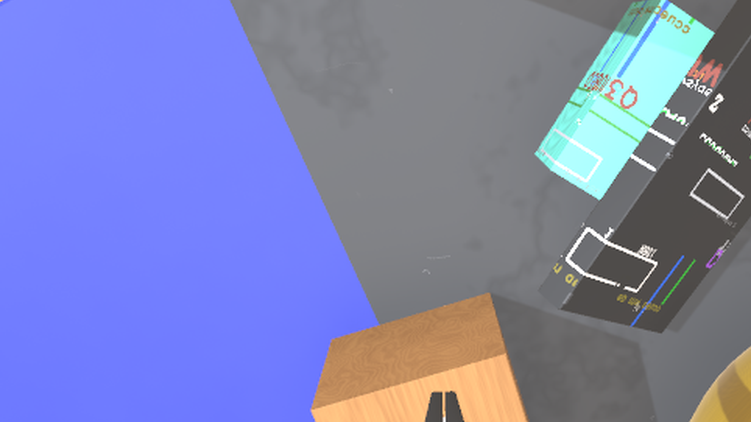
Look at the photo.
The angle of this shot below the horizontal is 75 degrees.
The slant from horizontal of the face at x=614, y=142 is 0 degrees.
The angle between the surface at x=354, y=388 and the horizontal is 90 degrees.
